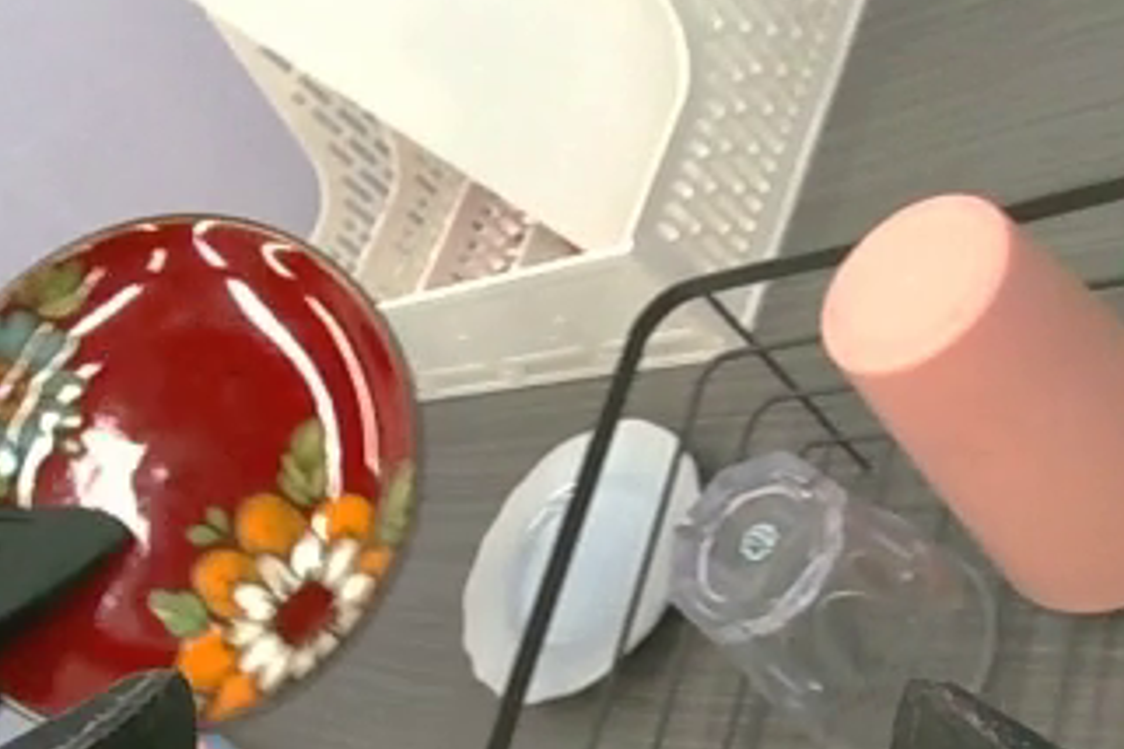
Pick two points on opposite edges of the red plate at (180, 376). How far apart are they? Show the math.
Real size ≈ 15.1 cm
Edge pixels: (75, 242), (275, 693)
Size in the image = √((275 − 75)² + (693 − 242)²) = 493 px
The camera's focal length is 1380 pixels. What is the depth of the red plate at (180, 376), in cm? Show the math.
Depth = focal length × real size / size in the image = 1380 × 15.1 / 493 = 42.3 cm
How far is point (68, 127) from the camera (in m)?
0.81
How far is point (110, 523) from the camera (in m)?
0.40
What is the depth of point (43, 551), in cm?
39.2
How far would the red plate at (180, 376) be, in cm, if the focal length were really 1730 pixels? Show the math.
Depth = focal length × real size / size in the image = 1730 × 15.1 / 493 = 53.0 cm
